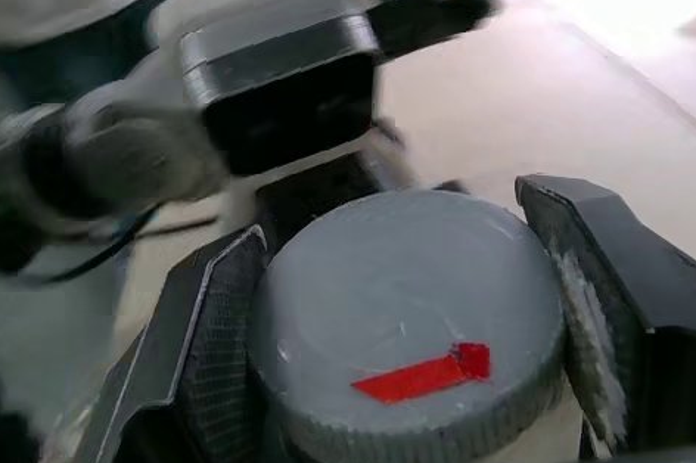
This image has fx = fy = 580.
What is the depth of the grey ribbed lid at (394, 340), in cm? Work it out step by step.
Physical size ~ 4.3 cm
Edge pixels: (275, 400), (548, 264)
Size in the image = sqrt((548 - 275)**2 + (400 - 264)**2) = 305 px
Distance = focal length * physical size / size in the image = 580 * 4.3 / 305 = 8.2 cm
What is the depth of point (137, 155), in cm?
24.2
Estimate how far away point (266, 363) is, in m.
0.08
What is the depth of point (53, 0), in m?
0.95
